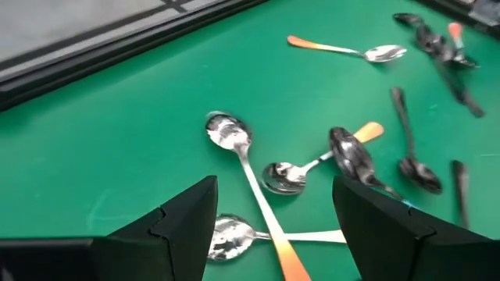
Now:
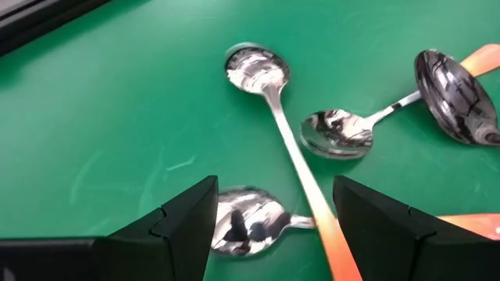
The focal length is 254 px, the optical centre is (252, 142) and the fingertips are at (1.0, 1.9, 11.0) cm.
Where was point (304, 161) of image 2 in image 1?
[263, 196]
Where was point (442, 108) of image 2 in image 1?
[345, 163]
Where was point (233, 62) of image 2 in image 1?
[211, 124]
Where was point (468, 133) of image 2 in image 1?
[358, 177]
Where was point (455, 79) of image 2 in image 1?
[350, 146]
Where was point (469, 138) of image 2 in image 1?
[359, 181]
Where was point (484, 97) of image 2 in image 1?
[366, 157]
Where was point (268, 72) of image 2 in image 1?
[236, 134]
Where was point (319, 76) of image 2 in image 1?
[271, 138]
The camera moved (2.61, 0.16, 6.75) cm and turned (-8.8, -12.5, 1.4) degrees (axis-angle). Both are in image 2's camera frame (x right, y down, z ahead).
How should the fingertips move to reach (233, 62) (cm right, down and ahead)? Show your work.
In image 1: (211, 124)
Lens distortion: small
Without the rotation = (211, 124) rotated by (8.8, 12.5, -1.4) degrees = (266, 85)
Disparity in x = 266 - 233 = 33 px
Pixels from centre = 266 - 252 = 14 px
Depth = (focal length × move right - pixels from centre × move ahead) / disparity = (254 × 2.61 - 14 × 6.75) / 33 = (662.94 - 94.5) / 33 = 568.44 / 33 = 17.2 cm
Right of the camera = (x - centre x) × depth / focal length = (233 - 252) × 17.2 / 254 = -1.3 cm
Down from the camera = (y - centre y) × depth / focal length = (62 - 142) × 17.2 / 254 = -5.4 cm
From the fingertips = (right, down, depth) - fingertips = (-1.3, -5.4, 17.2) - (1.0, 1.9, 11.0) = (-2.3, -7.3, 6.2) cm
Between the fingers? no
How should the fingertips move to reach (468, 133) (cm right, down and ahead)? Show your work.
In image 1: (358, 177)
Lens distortion: small
Without the rotation = (358, 177) rotated by (8.8, 12.5, -1.4) degrees = (430, 136)
Disparity in x = 430 - 468 = -38 px
Pixels from centre = 430 - 252 = 178 px
Depth = (focal length × move right - pixels from centre × move ahead) / disparity = (254 × 2.61 - 178 × 6.75) / (-38) = (662.94 - 1201.5) / (-38) = -538.56 / (-38) = 14.2 cm
Right of the camera ≈ 12.3 cm
Down from the camera ≈ -0.6 cm
From the fingertips = (right, down, depth) - fingertips = (12.3, -0.6, 14.2) - (1.0, 1.9, 11.0) = (11.3, -2.5, 3.2) cm
Between the fingers? no
